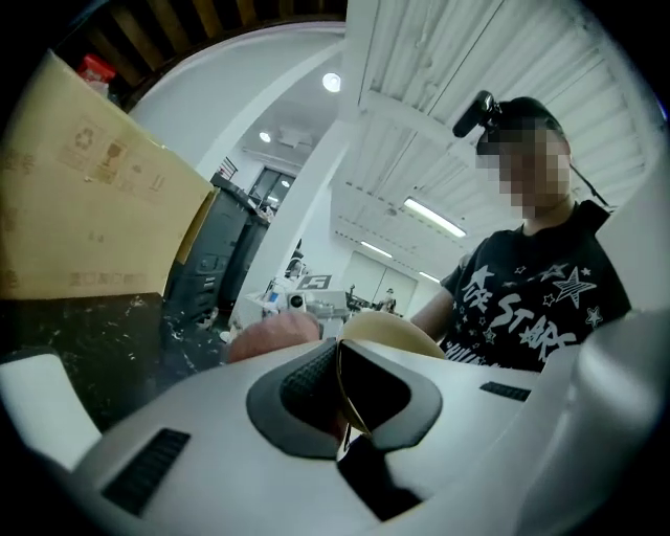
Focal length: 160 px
### depth of the point at (281,252)
4.2 feet

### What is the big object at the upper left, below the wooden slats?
It is a cardboard box with printed symbols on it.

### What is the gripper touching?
A pinkish rounded object and a yellowish one, apparently

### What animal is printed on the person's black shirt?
No animal is visible; it has stars and lettering

### Is the point at (224,193) farther from the camera than the spot @ (389,329), or is it the other way around?
the point at (224,193)

